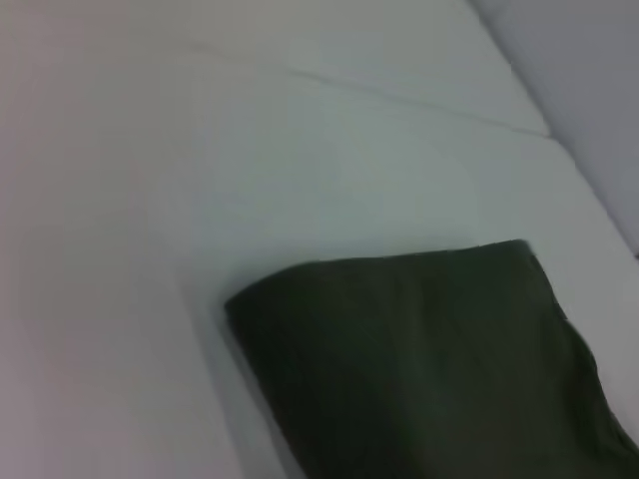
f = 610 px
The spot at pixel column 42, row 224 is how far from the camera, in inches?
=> 9 inches
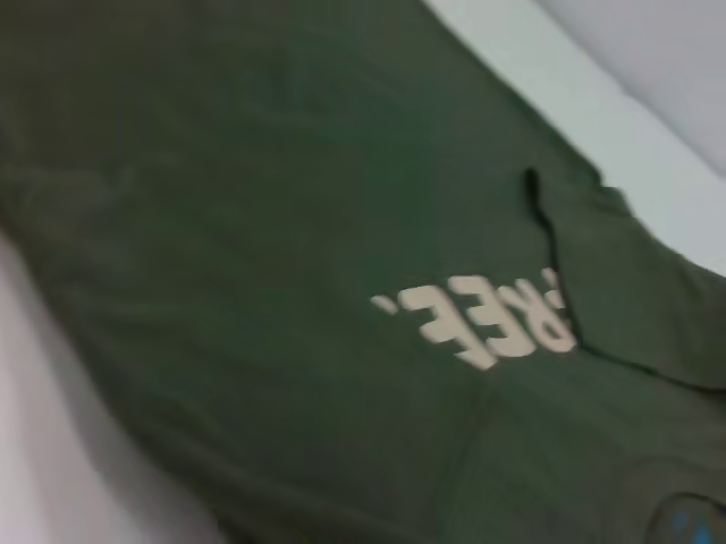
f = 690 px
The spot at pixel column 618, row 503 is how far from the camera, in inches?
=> 12 inches
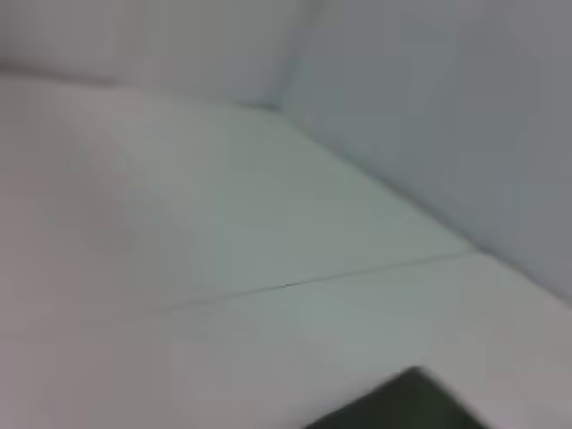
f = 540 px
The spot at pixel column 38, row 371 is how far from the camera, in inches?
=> 13 inches
